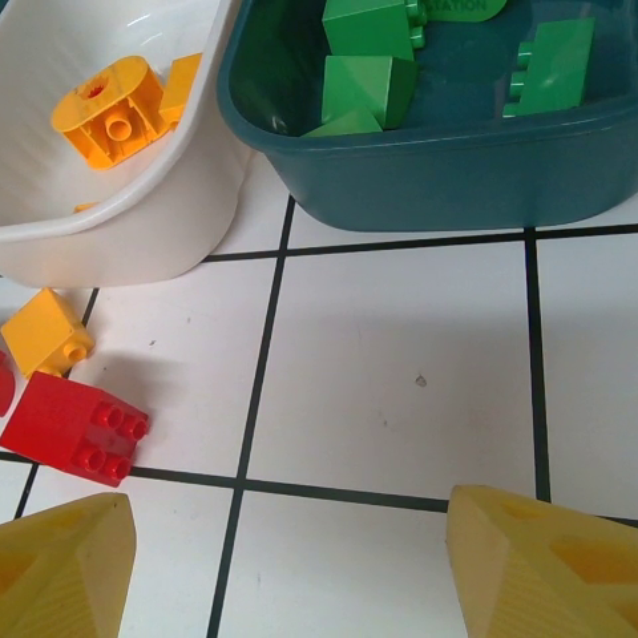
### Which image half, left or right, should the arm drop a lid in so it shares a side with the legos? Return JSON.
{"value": "left"}

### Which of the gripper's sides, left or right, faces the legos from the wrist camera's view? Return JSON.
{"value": "left"}

